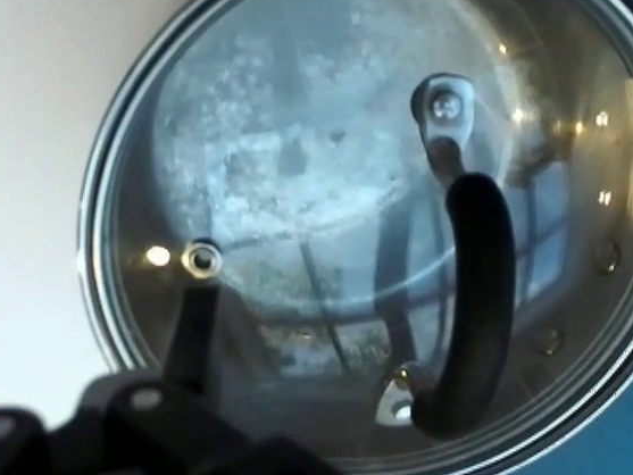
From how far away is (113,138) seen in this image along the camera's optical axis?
20.6 centimetres

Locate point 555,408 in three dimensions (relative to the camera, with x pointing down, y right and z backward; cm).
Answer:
(5.5, 7.6, -27.0)

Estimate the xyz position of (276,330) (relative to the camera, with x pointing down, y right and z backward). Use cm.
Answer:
(3.8, -1.6, -33.8)

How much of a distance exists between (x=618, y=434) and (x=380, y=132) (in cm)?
43.8

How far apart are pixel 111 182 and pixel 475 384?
0.103m

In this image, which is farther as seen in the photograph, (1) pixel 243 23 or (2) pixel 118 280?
(1) pixel 243 23

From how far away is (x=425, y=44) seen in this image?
0.304 m

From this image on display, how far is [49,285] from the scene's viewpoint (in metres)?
0.319

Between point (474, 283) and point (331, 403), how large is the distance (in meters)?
0.149

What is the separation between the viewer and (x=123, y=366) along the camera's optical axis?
228 millimetres

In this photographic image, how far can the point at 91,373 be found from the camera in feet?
1.109

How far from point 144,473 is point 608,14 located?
17.3 centimetres

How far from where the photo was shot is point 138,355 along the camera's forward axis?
0.233 m

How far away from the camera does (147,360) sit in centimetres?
23.8

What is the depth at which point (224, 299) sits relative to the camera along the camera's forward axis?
333 millimetres

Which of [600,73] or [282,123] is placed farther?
[282,123]

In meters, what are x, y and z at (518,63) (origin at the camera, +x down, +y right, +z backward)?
(-0.063, 0.073, -0.302)

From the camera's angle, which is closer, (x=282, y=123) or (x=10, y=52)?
(x=10, y=52)

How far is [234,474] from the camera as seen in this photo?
0.300 feet

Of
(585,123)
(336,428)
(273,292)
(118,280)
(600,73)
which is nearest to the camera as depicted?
(118,280)

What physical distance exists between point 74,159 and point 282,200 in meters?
0.080

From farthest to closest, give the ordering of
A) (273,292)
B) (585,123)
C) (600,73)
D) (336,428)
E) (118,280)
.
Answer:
(273,292)
(336,428)
(585,123)
(600,73)
(118,280)

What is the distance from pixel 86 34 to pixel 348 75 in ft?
0.309
